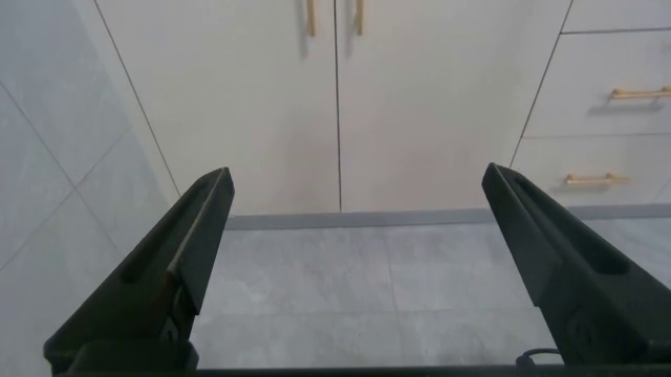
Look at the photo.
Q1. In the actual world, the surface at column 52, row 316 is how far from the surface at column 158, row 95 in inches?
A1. 16.5 inches.

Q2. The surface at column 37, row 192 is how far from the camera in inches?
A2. 18.3 inches.

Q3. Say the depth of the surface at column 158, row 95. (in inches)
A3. 26.4 inches.

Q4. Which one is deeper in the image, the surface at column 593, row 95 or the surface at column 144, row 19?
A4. The surface at column 593, row 95.

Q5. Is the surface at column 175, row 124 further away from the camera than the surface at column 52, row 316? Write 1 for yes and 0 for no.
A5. 1

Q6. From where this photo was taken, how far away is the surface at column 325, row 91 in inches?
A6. 26.7 inches.

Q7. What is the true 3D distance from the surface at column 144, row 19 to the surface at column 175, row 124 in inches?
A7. 8.1 inches.

